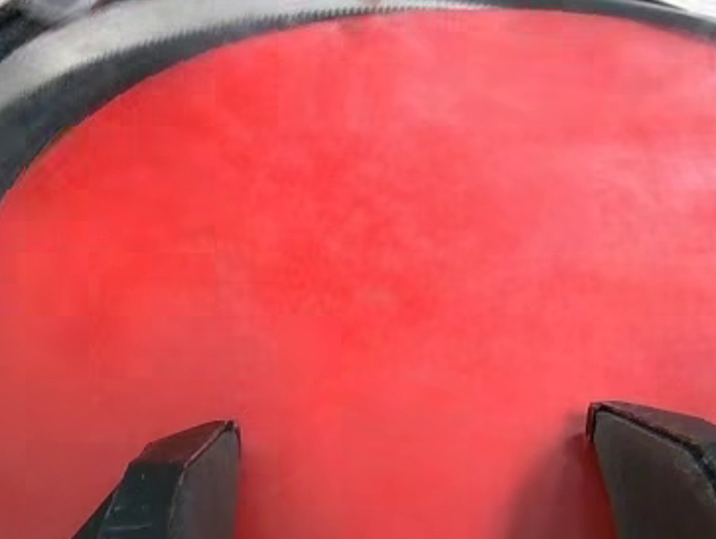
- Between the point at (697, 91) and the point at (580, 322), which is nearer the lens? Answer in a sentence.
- The point at (580, 322) is nearer the lens.
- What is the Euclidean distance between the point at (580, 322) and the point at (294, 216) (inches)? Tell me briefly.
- Around 2.0 inches.
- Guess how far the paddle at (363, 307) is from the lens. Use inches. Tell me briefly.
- Around 4.8 inches.
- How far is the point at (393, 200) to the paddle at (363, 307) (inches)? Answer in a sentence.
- They're about 0.9 inches apart.
